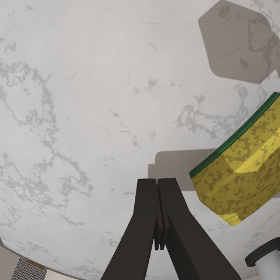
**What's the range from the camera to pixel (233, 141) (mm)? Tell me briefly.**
The camera is 95 mm from pixel (233, 141).

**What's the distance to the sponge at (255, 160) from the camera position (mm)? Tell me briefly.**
It's about 75 mm away.

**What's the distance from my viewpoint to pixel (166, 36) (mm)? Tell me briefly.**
Close to 73 mm.

